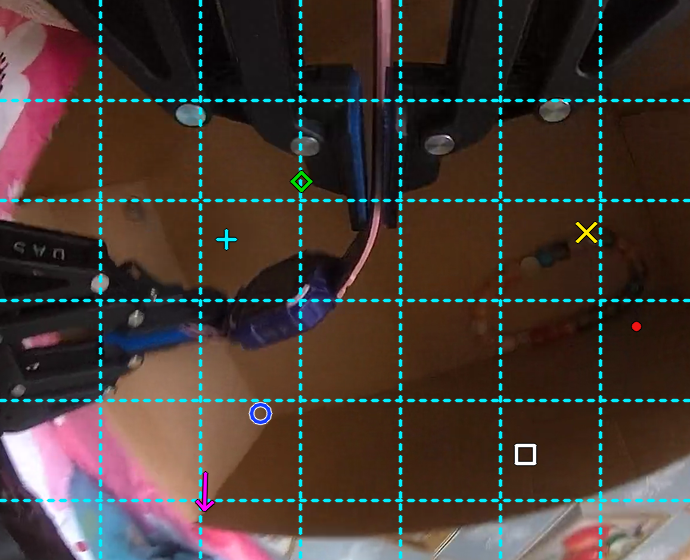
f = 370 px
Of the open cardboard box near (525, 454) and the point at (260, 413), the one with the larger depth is the point at (260, 413).
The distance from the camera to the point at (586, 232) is 16 cm.
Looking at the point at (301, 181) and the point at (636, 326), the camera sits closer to the point at (636, 326).
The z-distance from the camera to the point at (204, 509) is 18 cm.
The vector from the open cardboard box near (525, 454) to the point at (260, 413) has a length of 20 cm.
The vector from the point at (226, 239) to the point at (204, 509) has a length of 17 cm.
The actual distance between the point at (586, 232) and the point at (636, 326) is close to 5 cm.
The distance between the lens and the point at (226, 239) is 23 cm.
